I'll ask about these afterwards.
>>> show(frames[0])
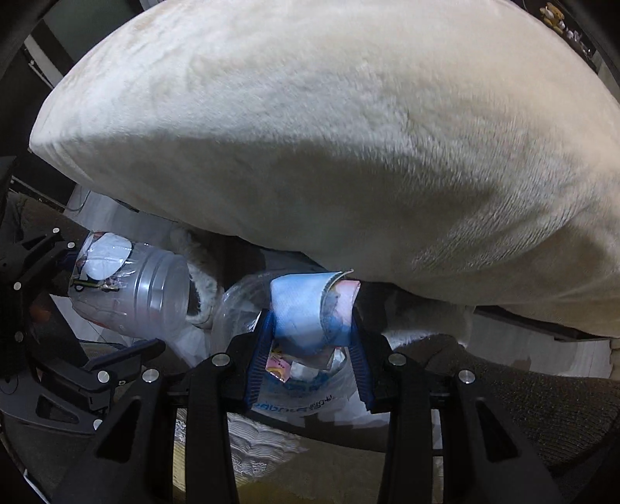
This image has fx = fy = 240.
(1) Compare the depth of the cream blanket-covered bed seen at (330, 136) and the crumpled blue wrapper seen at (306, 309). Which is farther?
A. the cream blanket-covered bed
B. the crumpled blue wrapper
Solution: B.
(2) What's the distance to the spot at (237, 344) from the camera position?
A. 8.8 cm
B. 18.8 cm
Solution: A.
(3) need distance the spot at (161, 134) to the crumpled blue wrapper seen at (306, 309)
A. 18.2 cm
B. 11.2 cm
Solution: B.
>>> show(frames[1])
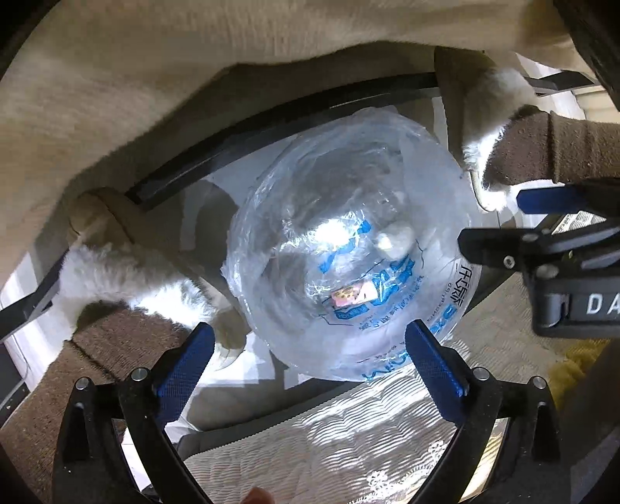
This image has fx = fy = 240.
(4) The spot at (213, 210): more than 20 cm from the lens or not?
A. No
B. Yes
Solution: B.
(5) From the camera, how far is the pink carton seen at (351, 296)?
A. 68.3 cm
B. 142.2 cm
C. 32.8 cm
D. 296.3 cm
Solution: C.
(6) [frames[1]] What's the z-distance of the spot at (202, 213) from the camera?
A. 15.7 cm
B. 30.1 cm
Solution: B.
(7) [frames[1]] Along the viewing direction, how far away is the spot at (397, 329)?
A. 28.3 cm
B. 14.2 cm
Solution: A.
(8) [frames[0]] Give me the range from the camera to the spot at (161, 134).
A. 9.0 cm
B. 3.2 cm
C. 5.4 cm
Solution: A.
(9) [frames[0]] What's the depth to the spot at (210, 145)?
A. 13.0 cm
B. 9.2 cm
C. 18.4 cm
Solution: B.
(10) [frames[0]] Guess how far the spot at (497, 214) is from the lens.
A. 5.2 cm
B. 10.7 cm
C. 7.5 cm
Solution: C.
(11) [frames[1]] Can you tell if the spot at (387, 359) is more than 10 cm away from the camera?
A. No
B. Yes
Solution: B.
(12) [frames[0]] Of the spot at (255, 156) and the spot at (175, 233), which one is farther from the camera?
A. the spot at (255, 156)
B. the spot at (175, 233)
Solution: B.
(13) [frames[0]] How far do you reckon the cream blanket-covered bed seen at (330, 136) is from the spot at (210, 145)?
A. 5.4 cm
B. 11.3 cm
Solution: A.
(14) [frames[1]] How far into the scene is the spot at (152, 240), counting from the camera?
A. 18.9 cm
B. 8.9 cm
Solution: A.
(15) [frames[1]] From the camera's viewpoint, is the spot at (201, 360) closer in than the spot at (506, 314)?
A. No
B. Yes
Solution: B.
